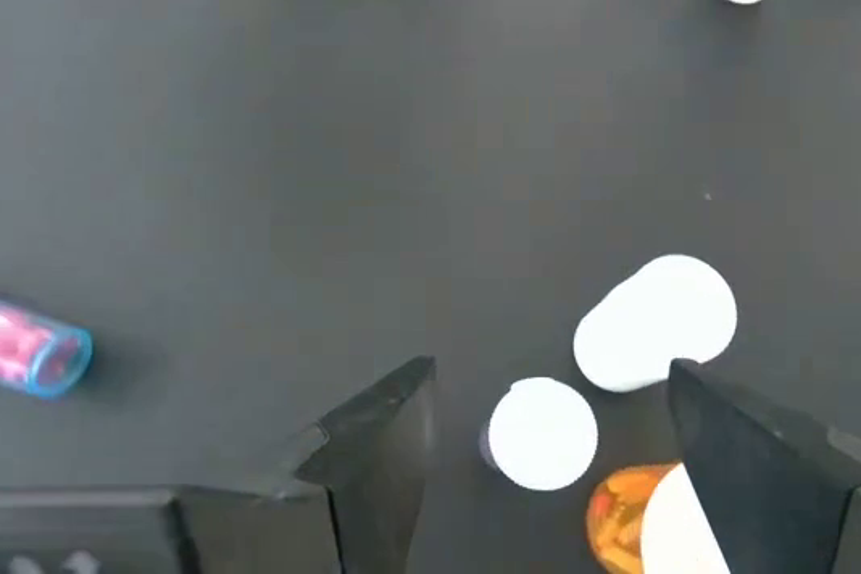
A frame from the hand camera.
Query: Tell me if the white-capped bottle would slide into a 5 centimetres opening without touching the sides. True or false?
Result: true
